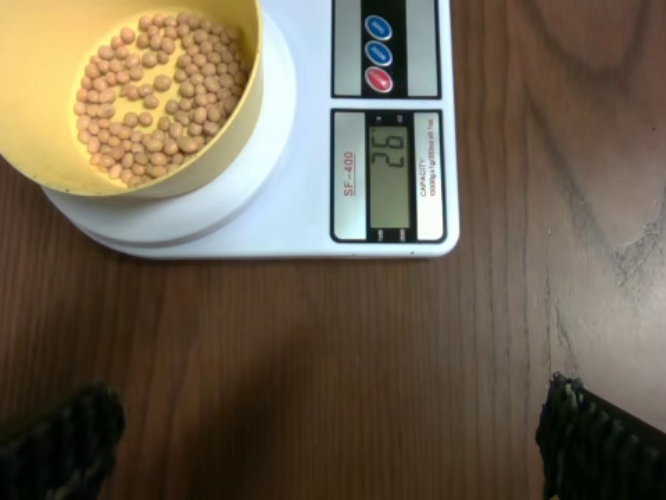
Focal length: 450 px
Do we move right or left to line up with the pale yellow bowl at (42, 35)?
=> left
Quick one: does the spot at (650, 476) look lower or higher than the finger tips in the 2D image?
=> lower
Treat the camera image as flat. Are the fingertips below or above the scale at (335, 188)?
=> below
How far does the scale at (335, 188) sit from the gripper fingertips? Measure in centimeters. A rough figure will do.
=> 14 cm
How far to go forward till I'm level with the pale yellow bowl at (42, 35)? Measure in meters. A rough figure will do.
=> 0.15 m
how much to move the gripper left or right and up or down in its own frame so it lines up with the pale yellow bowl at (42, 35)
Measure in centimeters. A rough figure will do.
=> left 13 cm, up 7 cm
